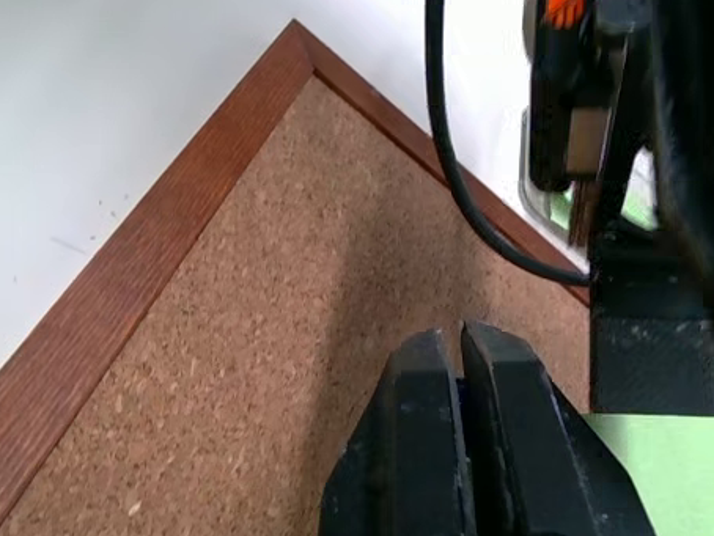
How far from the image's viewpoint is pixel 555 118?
114 millimetres

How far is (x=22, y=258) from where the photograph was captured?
15.2 cm

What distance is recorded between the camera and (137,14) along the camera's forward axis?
207mm

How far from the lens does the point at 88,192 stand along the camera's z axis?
16.9cm

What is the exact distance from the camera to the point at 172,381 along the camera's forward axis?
0.487 ft

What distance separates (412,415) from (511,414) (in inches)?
0.44

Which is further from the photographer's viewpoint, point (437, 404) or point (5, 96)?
point (5, 96)

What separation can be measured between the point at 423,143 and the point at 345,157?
0.046 m

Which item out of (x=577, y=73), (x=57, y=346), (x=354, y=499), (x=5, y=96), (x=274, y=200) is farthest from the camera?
(x=274, y=200)

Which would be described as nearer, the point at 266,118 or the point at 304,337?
the point at 304,337

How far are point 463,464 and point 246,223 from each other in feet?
0.427

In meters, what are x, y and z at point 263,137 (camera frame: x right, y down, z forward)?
(-0.030, -0.042, 0.203)

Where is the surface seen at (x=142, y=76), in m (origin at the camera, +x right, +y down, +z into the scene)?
(-0.066, -0.059, 0.196)

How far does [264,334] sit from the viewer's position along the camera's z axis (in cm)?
17.0

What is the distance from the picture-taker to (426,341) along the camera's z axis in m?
0.088

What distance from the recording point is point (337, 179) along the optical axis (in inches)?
8.56

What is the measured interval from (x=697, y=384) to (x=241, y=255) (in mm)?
119

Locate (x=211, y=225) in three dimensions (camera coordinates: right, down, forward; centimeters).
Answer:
(-4.0, -1.2, 17.6)

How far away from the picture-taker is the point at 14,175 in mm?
159

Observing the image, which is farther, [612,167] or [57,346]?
[57,346]

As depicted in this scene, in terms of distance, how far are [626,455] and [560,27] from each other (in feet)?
0.240

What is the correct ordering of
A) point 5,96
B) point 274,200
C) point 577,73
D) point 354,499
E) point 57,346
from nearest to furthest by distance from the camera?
point 354,499 < point 577,73 < point 57,346 < point 5,96 < point 274,200

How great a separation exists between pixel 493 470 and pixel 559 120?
7.2 centimetres
